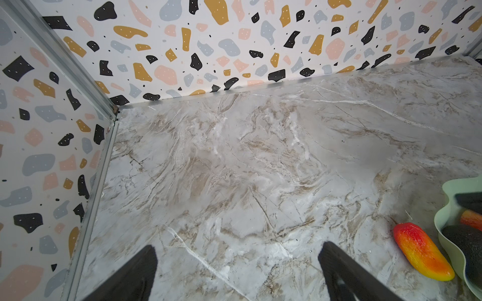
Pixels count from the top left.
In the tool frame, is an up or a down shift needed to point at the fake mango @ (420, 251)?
down
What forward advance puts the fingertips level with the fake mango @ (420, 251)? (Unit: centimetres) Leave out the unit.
11
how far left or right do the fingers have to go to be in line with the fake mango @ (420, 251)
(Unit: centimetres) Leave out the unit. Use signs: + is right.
+29
